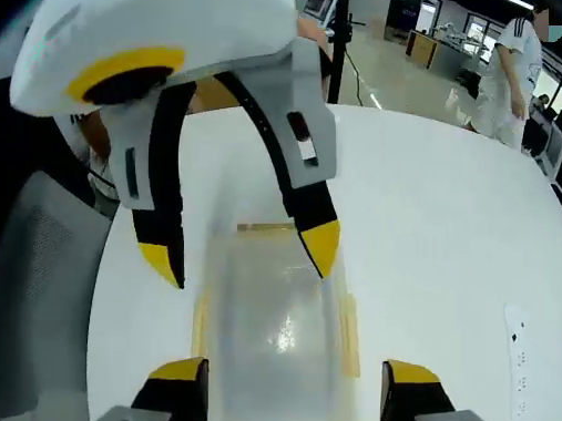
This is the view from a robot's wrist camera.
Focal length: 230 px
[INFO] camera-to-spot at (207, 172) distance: 0.34m.
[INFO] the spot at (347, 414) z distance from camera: 0.15m.
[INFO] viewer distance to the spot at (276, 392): 0.17m.
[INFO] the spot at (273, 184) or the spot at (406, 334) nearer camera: The spot at (406, 334).
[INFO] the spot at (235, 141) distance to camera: 0.38m.
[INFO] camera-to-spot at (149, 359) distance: 0.18m.
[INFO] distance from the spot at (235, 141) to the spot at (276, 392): 0.37m.
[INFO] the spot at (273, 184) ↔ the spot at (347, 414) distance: 0.29m.
